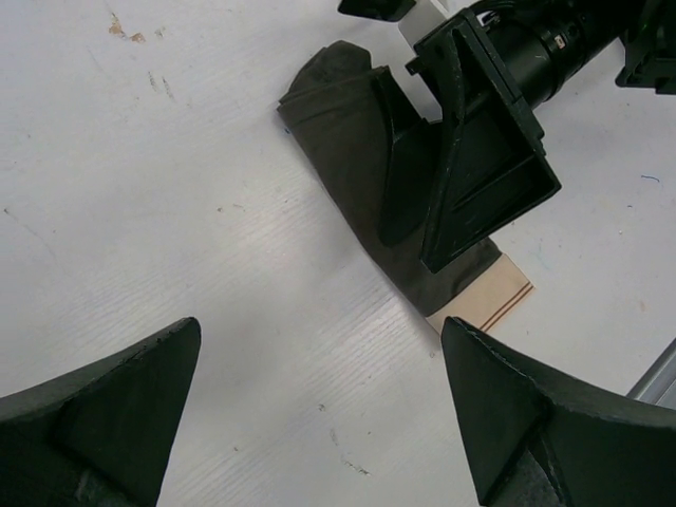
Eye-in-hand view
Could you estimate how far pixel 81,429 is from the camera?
about 3.1 inches
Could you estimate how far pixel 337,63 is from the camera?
about 12.0 inches
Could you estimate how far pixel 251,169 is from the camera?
about 11.6 inches
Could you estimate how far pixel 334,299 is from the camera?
about 11.8 inches
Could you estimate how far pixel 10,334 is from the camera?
about 9.4 inches
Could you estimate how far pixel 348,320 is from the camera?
about 11.8 inches
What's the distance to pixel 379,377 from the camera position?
about 11.9 inches
